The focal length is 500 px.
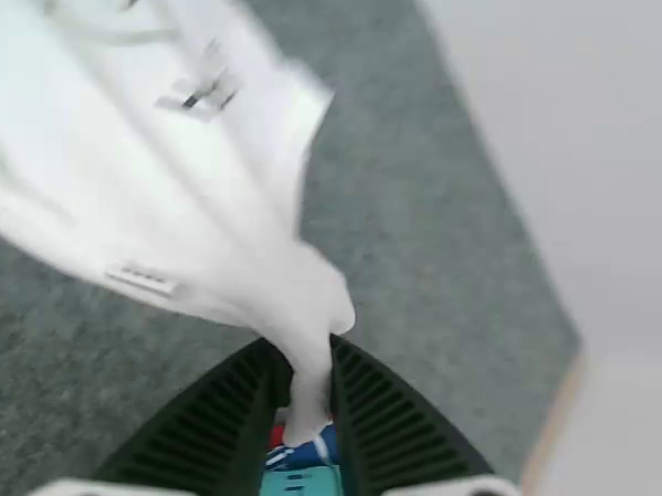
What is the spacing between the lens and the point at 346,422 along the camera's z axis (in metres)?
0.096

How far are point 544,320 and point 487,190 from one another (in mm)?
170

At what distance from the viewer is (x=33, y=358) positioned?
242mm

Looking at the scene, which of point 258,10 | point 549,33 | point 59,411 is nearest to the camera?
point 59,411

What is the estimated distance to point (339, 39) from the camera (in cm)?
34.9

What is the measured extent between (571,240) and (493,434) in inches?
7.95

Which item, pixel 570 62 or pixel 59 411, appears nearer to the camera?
pixel 59 411

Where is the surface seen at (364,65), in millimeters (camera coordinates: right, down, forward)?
(24, -133, 363)

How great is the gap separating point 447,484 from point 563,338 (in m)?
0.541

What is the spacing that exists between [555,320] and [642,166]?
215mm

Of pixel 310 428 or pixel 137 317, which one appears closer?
pixel 310 428

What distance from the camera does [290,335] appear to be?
0.116 meters

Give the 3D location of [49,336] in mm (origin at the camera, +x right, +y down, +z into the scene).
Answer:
(-137, 43, 246)

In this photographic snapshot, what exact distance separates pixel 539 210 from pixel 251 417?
0.436 m

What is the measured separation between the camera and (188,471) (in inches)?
3.29

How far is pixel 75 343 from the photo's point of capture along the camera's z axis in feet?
0.831

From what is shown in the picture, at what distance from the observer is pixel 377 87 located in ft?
1.224

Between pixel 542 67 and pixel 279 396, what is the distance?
35.6 centimetres

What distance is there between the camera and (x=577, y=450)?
20.47 inches

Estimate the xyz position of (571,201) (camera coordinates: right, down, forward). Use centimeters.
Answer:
(21.6, -4.2, 44.5)

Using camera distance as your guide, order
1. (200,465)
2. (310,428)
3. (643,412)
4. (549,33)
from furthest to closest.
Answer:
1. (643,412)
2. (549,33)
3. (310,428)
4. (200,465)

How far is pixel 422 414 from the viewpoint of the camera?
0.096 meters
